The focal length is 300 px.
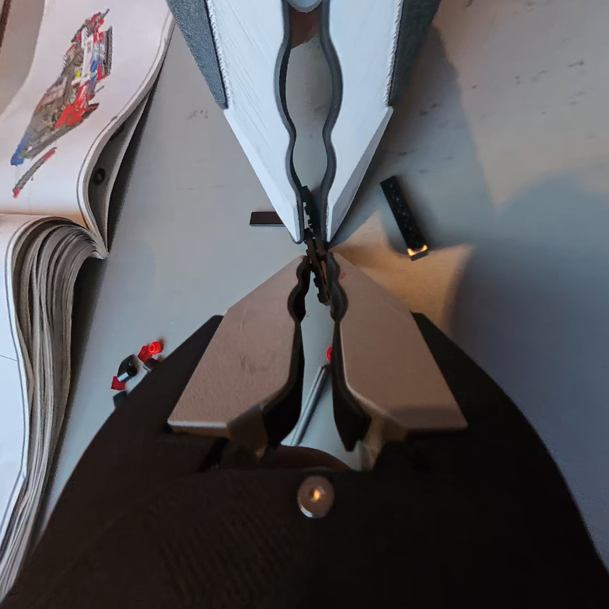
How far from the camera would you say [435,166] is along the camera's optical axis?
5.38 inches

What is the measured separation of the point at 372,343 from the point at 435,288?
6.3 cm

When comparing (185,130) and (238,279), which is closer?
(238,279)

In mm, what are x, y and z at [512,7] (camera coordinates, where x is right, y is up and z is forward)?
(99, 141, 129)

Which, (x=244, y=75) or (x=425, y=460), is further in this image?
(x=244, y=75)

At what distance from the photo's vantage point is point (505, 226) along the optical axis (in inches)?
4.81

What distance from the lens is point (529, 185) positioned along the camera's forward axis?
0.394 ft

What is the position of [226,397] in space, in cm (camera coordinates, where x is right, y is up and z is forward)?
(-1.8, -2.1, 7.3)

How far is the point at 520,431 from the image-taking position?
0.06 m

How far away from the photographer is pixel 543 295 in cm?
11.4

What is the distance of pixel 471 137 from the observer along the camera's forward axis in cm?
13.1

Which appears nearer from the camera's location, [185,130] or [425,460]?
[425,460]

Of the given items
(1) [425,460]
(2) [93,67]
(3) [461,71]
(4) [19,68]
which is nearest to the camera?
(1) [425,460]

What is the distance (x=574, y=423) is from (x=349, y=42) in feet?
0.51

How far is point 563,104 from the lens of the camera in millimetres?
117

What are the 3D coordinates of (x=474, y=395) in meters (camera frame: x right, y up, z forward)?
(0.040, -0.021, 0.070)

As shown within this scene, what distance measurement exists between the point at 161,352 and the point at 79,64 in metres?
0.29

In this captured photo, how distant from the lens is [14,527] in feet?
0.66

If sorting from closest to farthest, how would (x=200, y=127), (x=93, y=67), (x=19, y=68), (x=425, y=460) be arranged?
(x=425, y=460) → (x=200, y=127) → (x=93, y=67) → (x=19, y=68)

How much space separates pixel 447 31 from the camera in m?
0.14

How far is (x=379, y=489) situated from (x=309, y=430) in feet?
0.32

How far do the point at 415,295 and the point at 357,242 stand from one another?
0.04 m

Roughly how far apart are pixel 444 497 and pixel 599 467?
3.80 inches
